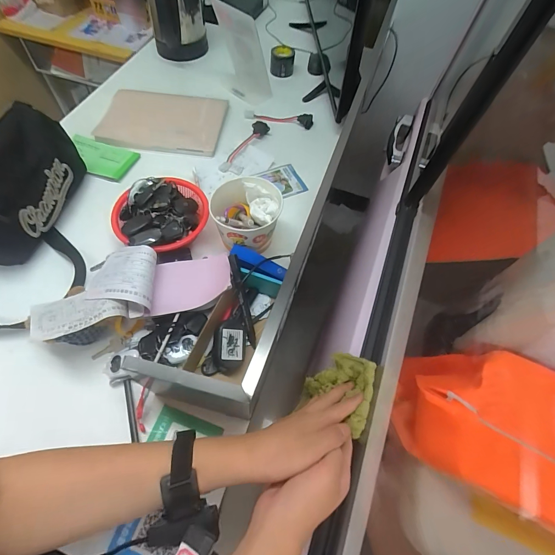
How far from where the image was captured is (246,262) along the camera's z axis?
0.545 meters

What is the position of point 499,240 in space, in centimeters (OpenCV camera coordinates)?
(55.5, -9.5, 84.5)

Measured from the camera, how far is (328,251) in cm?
182.7

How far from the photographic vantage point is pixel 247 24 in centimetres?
73.9

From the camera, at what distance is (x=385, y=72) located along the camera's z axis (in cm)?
120.9

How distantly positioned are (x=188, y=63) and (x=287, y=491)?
1.084 meters

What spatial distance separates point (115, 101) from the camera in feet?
2.690

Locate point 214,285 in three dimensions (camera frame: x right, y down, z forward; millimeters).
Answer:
(-118, 15, 594)

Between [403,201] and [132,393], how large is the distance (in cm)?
57.8

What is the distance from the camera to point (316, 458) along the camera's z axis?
34.6 centimetres

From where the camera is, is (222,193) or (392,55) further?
(392,55)

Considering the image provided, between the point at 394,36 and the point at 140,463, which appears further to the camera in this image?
the point at 394,36

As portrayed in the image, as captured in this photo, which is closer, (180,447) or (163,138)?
(180,447)

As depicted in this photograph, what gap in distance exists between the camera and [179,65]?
94.2cm

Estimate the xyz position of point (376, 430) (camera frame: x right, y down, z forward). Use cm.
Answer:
(13.6, 21.2, 46.2)

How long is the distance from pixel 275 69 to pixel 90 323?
0.837 metres

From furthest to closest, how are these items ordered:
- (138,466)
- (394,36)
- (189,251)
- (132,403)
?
(394,36)
(189,251)
(132,403)
(138,466)

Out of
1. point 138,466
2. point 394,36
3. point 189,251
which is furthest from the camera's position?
point 394,36

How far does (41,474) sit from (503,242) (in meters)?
0.998

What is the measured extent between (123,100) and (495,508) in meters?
1.237

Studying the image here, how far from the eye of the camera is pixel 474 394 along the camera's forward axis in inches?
21.16

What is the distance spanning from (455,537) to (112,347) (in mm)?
737

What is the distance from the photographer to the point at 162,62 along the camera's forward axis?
0.950m
